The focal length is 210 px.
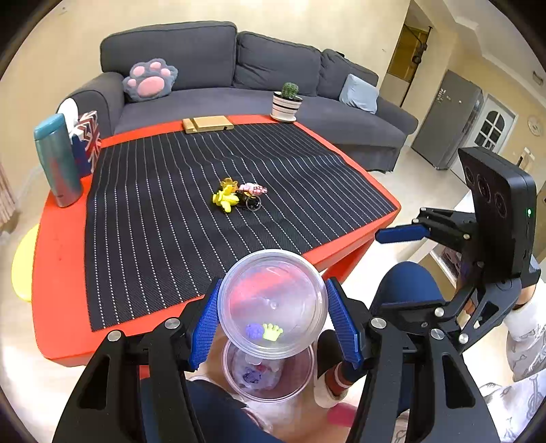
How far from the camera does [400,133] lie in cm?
137.3

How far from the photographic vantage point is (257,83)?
3.439 feet

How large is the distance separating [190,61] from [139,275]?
3.750 feet

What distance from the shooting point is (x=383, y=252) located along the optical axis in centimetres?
101.1

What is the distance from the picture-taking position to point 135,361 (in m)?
0.055

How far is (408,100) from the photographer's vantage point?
8.010ft

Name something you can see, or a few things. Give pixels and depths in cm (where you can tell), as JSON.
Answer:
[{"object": "clear round tub", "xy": [273, 303]}, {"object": "black striped cloth", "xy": [171, 204], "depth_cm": 28.3}, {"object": "potted cactus", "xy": [286, 103], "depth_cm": 55.6}, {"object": "teal flask", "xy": [57, 163]}, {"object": "purple-tinted bin", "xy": [269, 371], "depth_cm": 51.3}]

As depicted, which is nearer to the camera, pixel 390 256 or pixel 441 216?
pixel 441 216

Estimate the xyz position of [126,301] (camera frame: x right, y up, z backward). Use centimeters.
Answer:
(-16.3, -7.8, -17.8)

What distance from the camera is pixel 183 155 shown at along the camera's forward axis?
1.229ft

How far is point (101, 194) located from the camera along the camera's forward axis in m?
0.255

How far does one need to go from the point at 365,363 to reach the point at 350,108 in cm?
163.5

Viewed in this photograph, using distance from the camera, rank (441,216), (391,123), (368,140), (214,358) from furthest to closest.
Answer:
(391,123), (368,140), (214,358), (441,216)

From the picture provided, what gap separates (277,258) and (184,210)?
0.731 ft

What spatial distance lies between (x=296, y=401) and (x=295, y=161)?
681 millimetres

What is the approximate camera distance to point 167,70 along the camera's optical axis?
691 millimetres

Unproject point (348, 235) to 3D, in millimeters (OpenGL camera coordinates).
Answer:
(116, -8, -320)

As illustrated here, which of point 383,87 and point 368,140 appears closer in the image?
point 368,140
